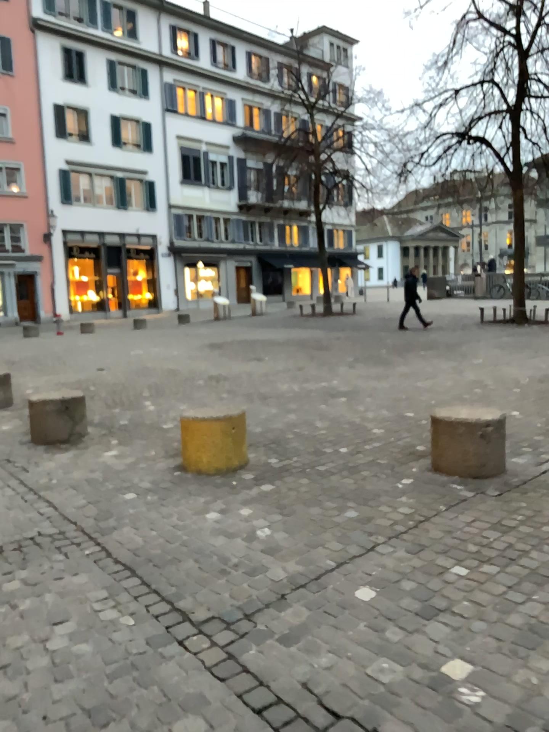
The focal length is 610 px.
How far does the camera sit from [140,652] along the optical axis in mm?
2311

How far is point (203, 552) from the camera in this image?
124 inches

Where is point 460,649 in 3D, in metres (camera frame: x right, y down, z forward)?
(0.68, 1.06, 2.23)

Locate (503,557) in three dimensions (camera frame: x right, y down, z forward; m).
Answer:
(1.10, 0.95, 2.91)

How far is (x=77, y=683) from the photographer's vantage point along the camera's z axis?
212cm

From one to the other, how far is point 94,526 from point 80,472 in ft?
3.81

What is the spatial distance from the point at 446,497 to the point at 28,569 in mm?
2385

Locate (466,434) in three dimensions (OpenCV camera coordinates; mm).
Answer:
(1272, 506, 4035)

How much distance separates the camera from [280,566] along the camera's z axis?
2.96 m

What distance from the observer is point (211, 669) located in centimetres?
220

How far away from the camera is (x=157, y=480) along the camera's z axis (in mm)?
4324

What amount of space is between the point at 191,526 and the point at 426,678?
68.0 inches

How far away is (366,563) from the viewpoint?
2932mm

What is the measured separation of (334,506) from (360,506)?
15cm

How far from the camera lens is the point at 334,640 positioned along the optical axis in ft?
7.65

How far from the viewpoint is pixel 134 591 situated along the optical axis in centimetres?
278
